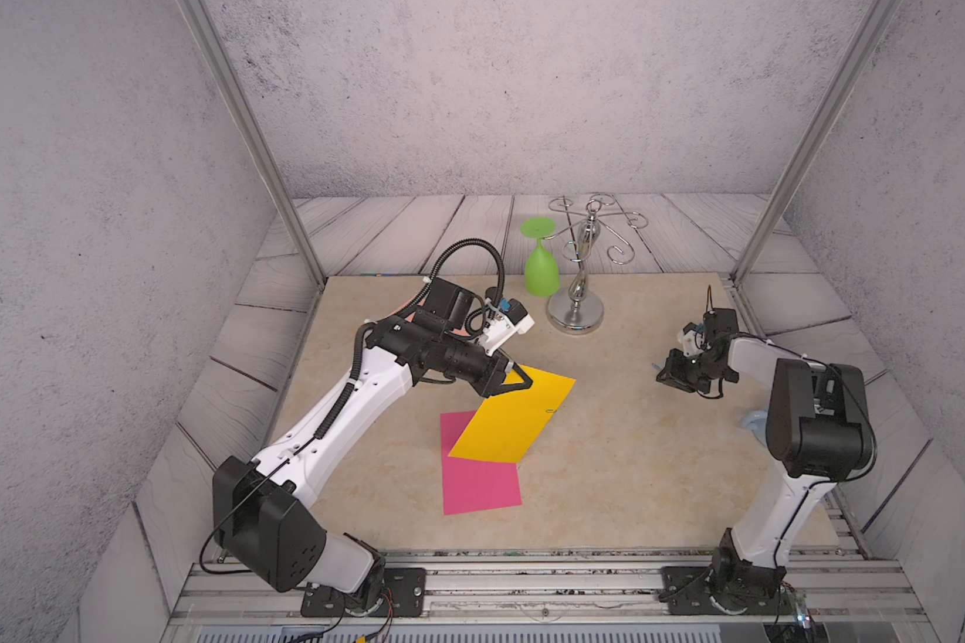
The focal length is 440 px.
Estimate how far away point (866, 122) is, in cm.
82.8
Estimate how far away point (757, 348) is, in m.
0.667
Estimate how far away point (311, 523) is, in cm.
43.3
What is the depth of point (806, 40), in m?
0.827
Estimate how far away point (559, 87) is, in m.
0.890
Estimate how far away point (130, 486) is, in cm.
64.1
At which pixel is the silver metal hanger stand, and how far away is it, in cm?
(600, 212), 92.5 cm
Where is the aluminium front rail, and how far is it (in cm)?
(542, 593), 75.8 cm
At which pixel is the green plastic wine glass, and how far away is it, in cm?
(541, 279), 101.6 cm
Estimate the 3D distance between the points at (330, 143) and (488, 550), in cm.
89.8
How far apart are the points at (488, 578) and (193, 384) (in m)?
0.612
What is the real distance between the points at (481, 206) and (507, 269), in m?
0.219
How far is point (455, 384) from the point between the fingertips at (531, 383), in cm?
12.8
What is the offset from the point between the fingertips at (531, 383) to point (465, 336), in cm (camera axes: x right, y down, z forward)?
-10.1, -8.1, -5.9
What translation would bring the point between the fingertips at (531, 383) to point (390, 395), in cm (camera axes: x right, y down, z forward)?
-17.5, -2.0, -20.2
